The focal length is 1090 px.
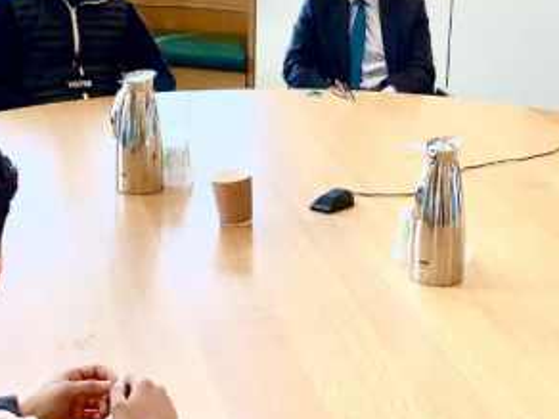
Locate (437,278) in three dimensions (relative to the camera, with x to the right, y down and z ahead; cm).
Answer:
(28, 12, 195)

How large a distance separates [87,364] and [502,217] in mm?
1044

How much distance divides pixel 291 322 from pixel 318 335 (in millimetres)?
65

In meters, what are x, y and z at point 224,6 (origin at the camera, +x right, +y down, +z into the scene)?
(-0.30, -1.14, 6.07)

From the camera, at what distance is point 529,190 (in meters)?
2.48

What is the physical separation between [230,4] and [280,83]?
787mm

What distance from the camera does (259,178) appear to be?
2.52 metres

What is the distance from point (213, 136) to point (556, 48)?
2.64 meters

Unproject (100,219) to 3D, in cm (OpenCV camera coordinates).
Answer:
(-36, 2, 226)

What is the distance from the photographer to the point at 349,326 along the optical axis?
1.78 metres

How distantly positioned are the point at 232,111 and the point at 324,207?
2.89 ft

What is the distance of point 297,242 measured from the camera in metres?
2.15

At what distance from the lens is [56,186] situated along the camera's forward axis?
2449 mm

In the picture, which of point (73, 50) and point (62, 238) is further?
point (73, 50)

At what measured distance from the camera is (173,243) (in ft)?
7.00

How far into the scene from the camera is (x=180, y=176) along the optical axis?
8.11 feet

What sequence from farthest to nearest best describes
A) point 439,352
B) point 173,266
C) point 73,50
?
point 73,50
point 173,266
point 439,352

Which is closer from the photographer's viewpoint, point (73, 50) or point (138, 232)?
point (138, 232)

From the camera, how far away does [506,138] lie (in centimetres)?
290

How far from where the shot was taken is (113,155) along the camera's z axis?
105 inches

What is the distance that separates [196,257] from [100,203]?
371mm

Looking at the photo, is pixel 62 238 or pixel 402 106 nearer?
pixel 62 238

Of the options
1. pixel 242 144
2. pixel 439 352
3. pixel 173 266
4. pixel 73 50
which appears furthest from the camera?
pixel 73 50
